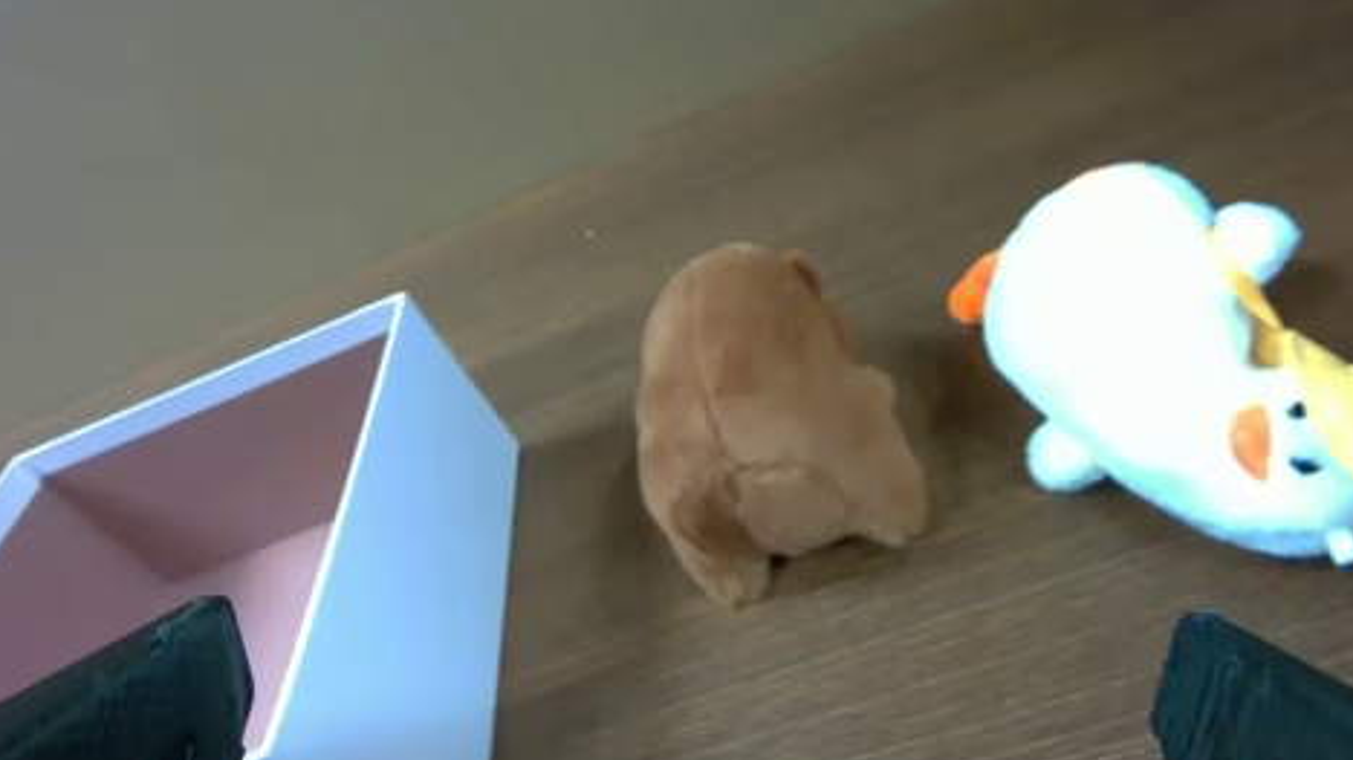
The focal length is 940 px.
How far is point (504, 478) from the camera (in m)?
0.373
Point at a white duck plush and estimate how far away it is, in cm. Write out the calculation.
Location: (1207, 400)
Opposite edges: (1161, 508), (1254, 204)
Span in pixels = √((1254 − 1161)² + (508 − 204)²) = 318 px
Actual span ≈ 8.7 cm
Distance = focal length × actual span / span in pixels = 940 × 8.7 / 318 = 25.7 cm
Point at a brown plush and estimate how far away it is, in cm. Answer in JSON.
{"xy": [764, 423], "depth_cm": 26.0}
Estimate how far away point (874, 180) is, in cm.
46.1
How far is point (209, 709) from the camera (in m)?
0.085
